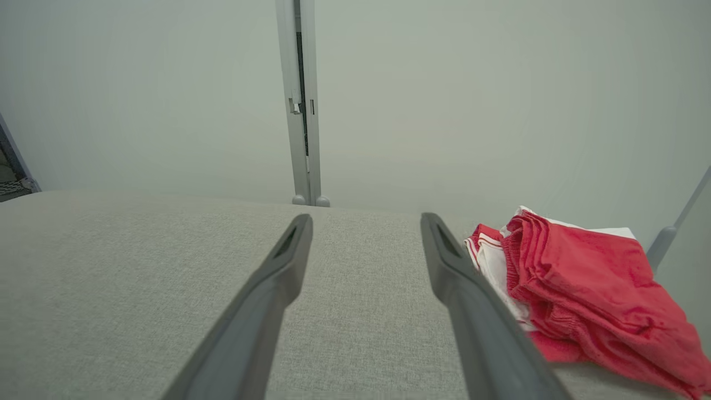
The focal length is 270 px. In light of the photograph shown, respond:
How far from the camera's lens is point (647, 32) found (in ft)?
1.661

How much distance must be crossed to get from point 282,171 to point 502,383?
74.9cm

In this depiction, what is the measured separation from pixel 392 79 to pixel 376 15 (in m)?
0.130

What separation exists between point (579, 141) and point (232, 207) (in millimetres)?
752

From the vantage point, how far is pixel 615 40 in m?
0.523

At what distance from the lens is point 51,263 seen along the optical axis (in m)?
0.311

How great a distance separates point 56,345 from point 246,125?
23.02 inches

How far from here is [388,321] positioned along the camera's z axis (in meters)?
0.257

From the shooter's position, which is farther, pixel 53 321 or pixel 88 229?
pixel 88 229

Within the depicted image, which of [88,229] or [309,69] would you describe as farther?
[309,69]

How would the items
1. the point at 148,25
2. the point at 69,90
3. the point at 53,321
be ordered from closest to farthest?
the point at 53,321, the point at 148,25, the point at 69,90

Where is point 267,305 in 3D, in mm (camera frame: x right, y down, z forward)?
(-23, 28, 71)

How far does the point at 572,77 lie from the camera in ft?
1.847

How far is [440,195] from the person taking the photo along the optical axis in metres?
0.724

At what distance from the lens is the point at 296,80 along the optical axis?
64.7 centimetres

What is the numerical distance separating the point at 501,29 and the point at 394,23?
21.5cm

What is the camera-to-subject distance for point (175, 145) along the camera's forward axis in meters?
0.768

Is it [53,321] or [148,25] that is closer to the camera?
[53,321]

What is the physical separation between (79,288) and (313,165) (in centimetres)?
52.8

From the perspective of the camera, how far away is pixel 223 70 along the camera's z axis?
0.655m

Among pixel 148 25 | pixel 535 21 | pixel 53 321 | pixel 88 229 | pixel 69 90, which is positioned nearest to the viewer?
pixel 53 321

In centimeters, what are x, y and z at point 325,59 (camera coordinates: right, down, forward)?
(-6.6, -31.5, 61.4)

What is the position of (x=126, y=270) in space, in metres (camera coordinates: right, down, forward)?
(-0.259, 0.081, 0.303)
